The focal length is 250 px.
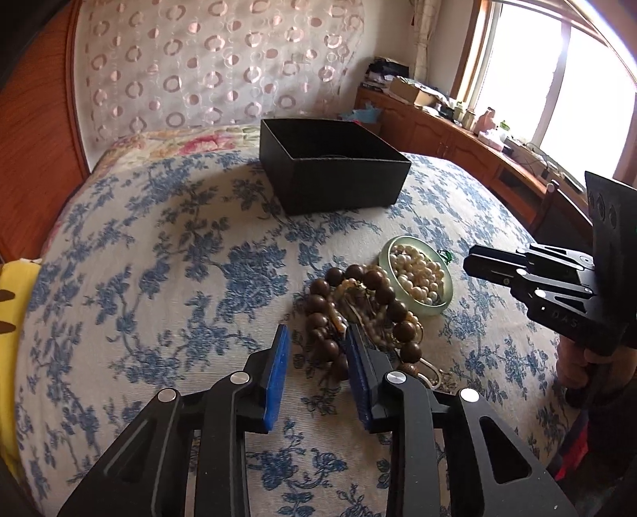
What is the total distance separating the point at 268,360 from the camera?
8.8 cm

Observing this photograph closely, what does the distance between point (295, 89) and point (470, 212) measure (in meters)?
2.006

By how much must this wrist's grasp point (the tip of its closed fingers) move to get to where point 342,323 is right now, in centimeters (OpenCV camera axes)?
(1.4, -0.4, 1.3)

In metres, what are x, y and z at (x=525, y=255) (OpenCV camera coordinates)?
(0.173, -0.013, 0.150)

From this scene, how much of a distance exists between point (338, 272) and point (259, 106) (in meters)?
2.096

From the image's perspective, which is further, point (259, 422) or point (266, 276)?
point (266, 276)

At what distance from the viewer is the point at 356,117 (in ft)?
5.224

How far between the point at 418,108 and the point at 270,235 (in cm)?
175.6

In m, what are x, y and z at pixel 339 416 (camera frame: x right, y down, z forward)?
(0.012, 0.080, 0.118)

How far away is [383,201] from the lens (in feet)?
0.812

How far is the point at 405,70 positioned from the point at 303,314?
236.2 cm

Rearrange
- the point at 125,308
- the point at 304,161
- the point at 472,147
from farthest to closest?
the point at 472,147 > the point at 304,161 > the point at 125,308

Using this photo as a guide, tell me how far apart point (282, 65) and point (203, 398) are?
2.191 meters

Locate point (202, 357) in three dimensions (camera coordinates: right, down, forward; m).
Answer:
(-0.068, 0.051, 0.127)

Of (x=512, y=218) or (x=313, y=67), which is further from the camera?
(x=313, y=67)

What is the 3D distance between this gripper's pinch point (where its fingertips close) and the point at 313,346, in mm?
16

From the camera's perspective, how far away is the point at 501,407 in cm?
12.4

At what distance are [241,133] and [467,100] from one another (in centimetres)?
179.3

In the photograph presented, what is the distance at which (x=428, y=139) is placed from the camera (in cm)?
134.7

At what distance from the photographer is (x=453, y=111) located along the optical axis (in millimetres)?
1354

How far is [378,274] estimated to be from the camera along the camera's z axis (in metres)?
0.160

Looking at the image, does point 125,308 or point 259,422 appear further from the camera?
point 125,308

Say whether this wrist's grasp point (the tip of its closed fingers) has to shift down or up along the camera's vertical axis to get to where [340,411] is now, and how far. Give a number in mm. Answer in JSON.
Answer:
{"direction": "down", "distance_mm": 43}

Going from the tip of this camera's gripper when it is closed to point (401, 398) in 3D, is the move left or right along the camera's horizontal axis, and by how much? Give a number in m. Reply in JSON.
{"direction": "right", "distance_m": 0.026}

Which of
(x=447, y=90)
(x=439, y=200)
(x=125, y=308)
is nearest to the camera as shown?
(x=125, y=308)

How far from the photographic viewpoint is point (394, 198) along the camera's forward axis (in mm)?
250

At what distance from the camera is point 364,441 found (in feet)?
0.358
